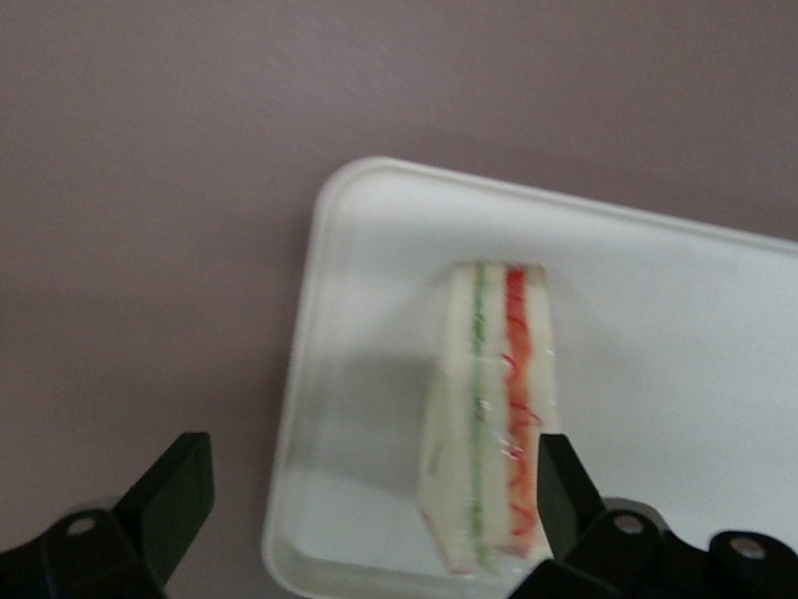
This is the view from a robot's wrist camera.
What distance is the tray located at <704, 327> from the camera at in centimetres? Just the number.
31.2

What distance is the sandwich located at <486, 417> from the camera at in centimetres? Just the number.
25.0

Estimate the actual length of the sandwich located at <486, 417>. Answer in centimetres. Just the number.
14.5

